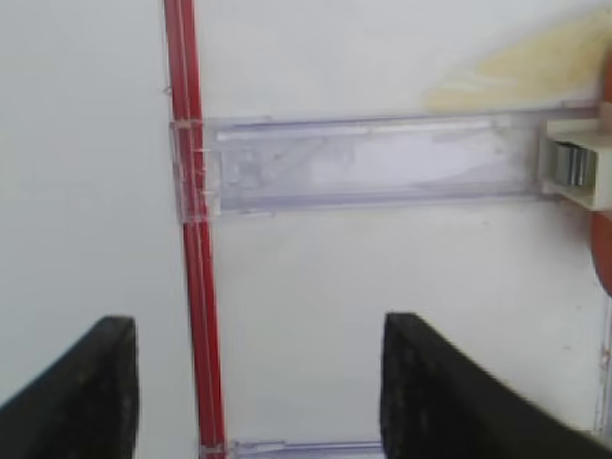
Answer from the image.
What's the range from the camera to the point at (54, 399)? Roughly is fine.
9 centimetres.
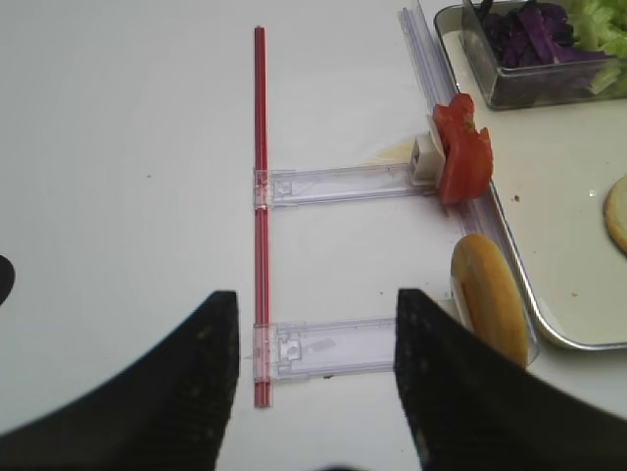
What's the range from the camera to the point at (353, 248)? Roughly is fine.
38 centimetres.
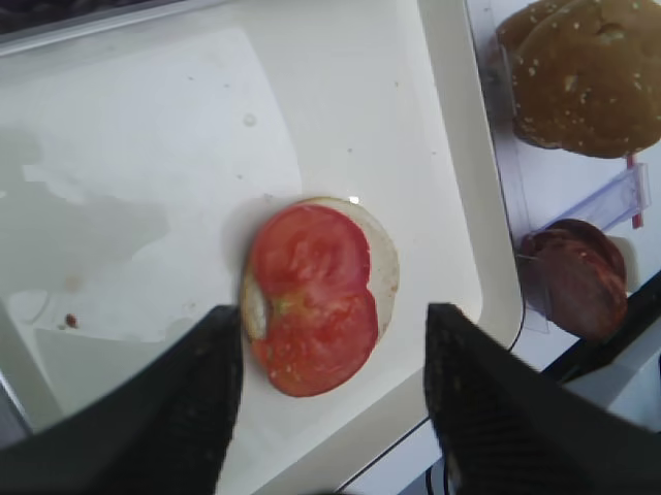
What's the range from the camera to the point at (275, 338)? Roughly is fine.
23 centimetres.
